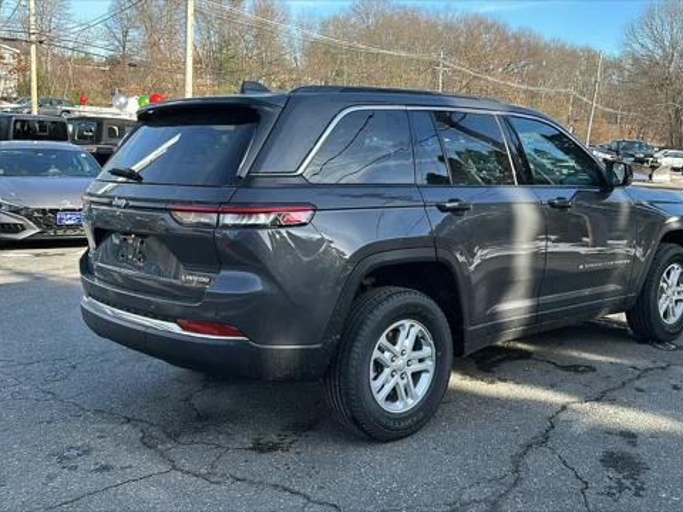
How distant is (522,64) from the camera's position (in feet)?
235

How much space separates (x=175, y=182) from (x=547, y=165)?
246 centimetres

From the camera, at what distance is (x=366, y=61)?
52.2 metres

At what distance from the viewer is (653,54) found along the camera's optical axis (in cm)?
6373

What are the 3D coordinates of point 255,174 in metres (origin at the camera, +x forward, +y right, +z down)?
(3.25, -0.40, -0.38)

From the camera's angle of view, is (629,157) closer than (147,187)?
No

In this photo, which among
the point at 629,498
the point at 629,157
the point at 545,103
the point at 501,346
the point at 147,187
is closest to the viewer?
the point at 629,498

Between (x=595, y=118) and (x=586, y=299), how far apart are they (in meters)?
77.0

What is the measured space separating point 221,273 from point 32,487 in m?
1.27

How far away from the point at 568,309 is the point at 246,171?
2550mm

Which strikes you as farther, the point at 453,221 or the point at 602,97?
the point at 602,97

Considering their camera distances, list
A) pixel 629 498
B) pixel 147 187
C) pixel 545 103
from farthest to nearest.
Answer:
pixel 545 103 > pixel 147 187 > pixel 629 498

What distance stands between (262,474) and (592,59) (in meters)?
78.5

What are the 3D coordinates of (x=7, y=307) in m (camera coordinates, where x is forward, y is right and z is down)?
(6.53, -3.05, 0.48)

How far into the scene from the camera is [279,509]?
299cm

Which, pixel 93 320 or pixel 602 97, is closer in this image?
pixel 93 320

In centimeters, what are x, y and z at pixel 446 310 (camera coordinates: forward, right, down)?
(402, 61, 32)

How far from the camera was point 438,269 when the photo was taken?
12.7 ft

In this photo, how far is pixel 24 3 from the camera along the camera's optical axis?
4271cm

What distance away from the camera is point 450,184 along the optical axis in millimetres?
3898

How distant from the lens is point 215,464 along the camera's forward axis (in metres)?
3.41

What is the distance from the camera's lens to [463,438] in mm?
3684

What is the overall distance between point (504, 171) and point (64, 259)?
22.0 ft
